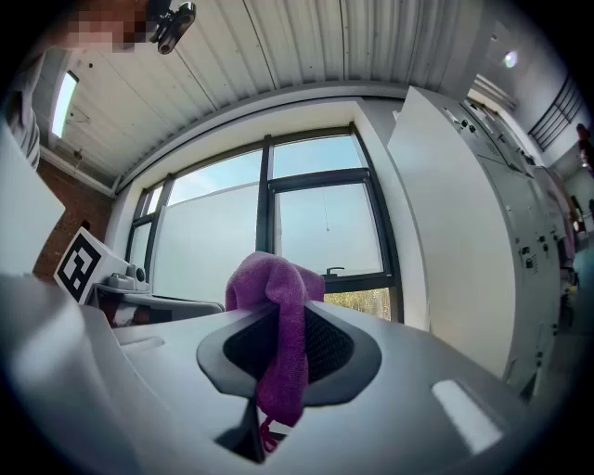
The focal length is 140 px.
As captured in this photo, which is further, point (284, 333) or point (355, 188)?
point (355, 188)

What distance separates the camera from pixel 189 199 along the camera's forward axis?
1460 millimetres

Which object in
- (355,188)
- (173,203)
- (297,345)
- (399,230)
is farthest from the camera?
(173,203)

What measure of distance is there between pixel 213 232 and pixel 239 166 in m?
0.79

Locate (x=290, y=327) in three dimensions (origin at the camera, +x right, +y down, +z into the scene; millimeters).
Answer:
(-3, 67, 90)

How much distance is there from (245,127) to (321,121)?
32.77 inches

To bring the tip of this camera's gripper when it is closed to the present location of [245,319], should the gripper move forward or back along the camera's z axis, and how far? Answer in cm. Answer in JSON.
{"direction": "back", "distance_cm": 3.7}

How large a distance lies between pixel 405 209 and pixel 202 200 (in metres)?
1.85

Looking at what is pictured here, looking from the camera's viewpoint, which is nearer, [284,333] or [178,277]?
[284,333]

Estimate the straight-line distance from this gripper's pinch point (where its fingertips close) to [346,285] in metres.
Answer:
0.91

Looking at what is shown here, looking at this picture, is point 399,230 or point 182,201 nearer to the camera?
point 399,230

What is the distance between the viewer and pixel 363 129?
106.4 centimetres

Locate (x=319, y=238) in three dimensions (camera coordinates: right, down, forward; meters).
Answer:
(0.188, 0.036, 1.055)

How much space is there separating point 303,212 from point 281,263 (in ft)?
3.46

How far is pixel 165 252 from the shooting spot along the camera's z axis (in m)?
1.32

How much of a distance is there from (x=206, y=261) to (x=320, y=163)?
143.1 centimetres

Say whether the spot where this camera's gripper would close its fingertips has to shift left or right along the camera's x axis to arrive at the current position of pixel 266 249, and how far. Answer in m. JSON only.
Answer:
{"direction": "left", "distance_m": 0.200}

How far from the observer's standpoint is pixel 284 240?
1.10 m

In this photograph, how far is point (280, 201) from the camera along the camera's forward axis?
1199 millimetres

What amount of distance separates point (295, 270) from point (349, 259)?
975mm

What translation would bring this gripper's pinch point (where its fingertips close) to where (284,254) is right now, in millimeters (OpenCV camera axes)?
(-74, 105, 966)

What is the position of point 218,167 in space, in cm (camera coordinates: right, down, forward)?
(-94.2, -82.4, 151.8)

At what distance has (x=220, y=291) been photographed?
1.07 meters

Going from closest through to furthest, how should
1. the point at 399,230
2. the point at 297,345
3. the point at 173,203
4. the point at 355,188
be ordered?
1. the point at 297,345
2. the point at 399,230
3. the point at 355,188
4. the point at 173,203

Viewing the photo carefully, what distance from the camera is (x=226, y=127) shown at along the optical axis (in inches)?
48.65

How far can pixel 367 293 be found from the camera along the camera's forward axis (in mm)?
920

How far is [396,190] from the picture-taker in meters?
0.75
